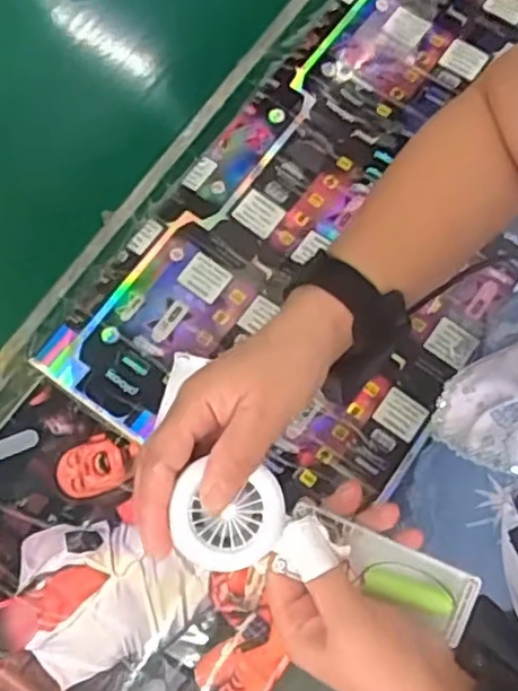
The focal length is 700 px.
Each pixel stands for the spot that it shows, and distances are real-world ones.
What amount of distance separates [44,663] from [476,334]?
0.453 metres

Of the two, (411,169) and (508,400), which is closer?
(411,169)

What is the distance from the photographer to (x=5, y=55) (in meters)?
0.886

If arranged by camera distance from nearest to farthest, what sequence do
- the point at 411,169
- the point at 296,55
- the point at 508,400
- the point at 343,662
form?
the point at 343,662 < the point at 411,169 < the point at 508,400 < the point at 296,55

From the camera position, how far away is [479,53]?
0.695m

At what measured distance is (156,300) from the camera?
63.4 centimetres

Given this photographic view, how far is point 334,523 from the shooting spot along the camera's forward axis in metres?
0.369

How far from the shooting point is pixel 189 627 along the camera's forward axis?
556mm

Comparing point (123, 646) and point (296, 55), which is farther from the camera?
point (296, 55)

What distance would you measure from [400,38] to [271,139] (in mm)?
171

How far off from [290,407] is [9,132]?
76.0 cm

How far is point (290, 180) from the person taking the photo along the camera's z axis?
66.7 centimetres

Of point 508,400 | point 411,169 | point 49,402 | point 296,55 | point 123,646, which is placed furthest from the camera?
point 296,55

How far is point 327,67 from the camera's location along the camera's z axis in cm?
69.4

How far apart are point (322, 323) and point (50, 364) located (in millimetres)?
330

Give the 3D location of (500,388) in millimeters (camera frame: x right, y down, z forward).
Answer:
(157, 28, 446)

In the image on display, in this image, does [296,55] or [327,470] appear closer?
[327,470]

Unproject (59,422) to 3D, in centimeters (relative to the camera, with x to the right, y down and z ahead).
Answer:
(-16.9, 6.7, 60.5)

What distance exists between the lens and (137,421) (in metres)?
0.606

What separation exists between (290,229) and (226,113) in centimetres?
13.5

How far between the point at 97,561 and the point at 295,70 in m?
0.487

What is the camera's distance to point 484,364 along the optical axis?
18.33 inches

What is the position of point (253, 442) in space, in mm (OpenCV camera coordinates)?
(-2, 47, 336)
